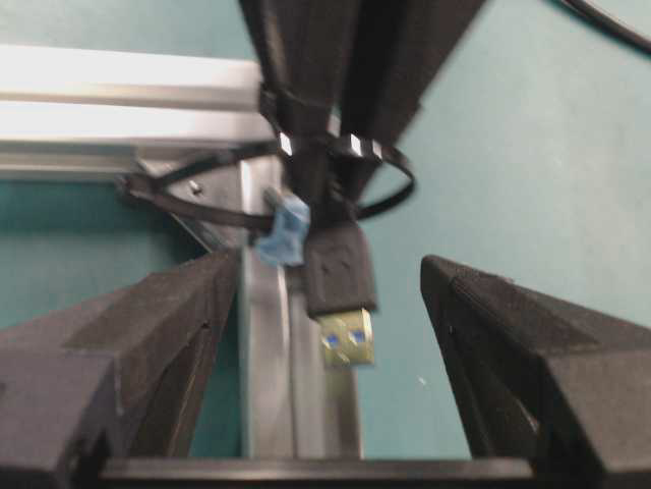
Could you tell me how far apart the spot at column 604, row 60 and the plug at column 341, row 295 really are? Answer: ~18.7 centimetres.
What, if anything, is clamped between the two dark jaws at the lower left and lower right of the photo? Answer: Nothing, they are apart
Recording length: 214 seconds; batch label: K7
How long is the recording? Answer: The recording is 214 seconds long.
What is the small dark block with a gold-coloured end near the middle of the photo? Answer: It looks like a plug or connector on a cable.
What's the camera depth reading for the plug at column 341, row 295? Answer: ~14.9 centimetres.
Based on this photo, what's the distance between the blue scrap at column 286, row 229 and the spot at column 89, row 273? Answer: ~6.6 centimetres.
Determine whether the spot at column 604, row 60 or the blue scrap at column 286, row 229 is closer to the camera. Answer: The blue scrap at column 286, row 229.
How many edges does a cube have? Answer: Twelve edges
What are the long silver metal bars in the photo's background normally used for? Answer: Building frames or supports
